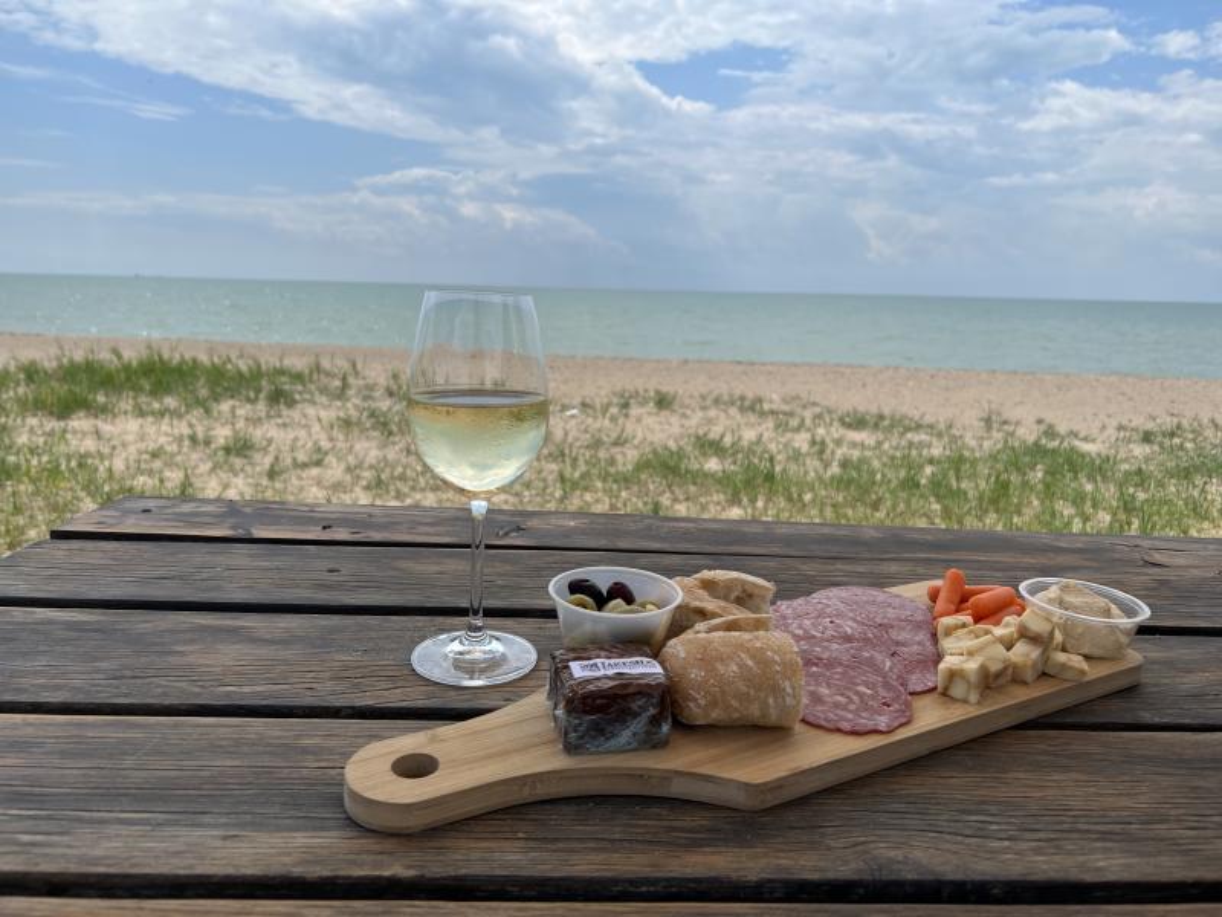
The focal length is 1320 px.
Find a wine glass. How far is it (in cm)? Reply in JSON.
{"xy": [475, 447], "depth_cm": 71.2}
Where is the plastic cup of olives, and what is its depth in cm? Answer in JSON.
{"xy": [614, 616], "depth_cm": 67.5}
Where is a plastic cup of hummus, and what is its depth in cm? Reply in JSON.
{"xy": [1086, 613], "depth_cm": 75.7}
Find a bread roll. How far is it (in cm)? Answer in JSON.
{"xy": [733, 679], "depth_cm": 64.3}
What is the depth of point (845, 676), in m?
0.71
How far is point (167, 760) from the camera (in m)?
0.62
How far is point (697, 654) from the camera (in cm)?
64.7
